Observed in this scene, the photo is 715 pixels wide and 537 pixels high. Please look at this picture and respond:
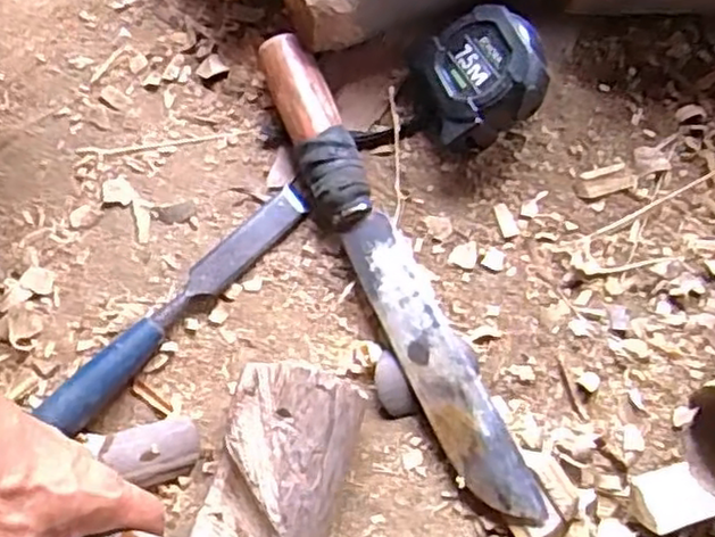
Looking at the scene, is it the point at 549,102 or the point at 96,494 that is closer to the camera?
the point at 96,494

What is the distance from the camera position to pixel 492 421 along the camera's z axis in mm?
451

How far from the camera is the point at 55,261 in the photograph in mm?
494

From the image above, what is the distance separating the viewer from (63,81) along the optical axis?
1.801 feet

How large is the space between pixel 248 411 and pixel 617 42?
373mm

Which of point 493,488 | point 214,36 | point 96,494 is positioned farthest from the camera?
point 214,36

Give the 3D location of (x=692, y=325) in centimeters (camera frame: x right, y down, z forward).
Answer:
(21.7, 3.7, 49.3)

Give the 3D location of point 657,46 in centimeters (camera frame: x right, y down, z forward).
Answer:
(21.8, -16.1, 55.5)

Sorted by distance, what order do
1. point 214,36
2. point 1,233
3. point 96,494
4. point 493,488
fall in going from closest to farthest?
point 96,494 < point 493,488 < point 1,233 < point 214,36

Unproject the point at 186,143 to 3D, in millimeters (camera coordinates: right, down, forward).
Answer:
(-118, -86, 529)

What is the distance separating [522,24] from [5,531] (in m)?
0.409

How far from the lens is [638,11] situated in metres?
0.533

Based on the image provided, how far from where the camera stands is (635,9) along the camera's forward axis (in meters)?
0.528

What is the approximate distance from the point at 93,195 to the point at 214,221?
83 millimetres

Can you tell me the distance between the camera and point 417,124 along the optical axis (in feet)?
1.751

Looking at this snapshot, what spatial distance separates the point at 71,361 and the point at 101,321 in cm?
3.0

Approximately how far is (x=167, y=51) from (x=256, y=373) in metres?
0.262

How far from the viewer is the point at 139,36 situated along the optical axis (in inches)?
22.14

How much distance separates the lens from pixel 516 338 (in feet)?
1.590

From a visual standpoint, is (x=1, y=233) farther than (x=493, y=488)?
Yes

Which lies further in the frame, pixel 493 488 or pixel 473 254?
pixel 473 254

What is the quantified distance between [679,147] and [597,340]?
0.520 feet

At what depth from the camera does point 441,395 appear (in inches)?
18.00
